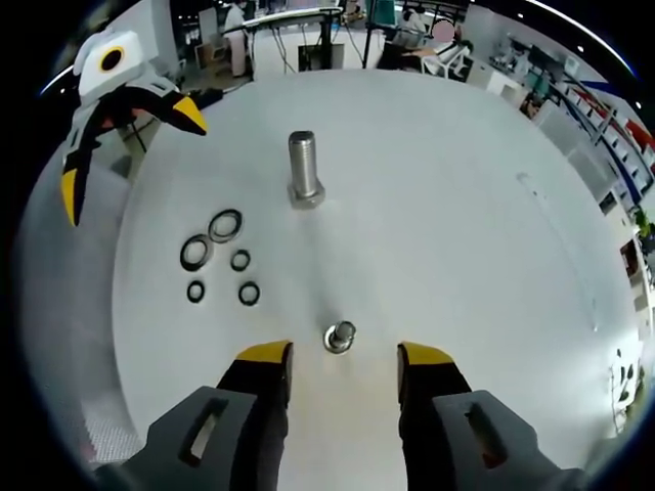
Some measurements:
The picture puts the large bolt near x=303, y=170 at a depth of 15 centimetres.
The picture puts the spot at x=173, y=231 at a depth of 17 centimetres.
The picture puts the table near x=461, y=205 at a depth of 20 centimetres.
The picture puts the spot at x=441, y=141 at a depth of 26 centimetres.
The picture puts the spot at x=250, y=133 at a depth of 24 centimetres.
The picture puts the spot at x=210, y=386 at a depth of 11 centimetres.
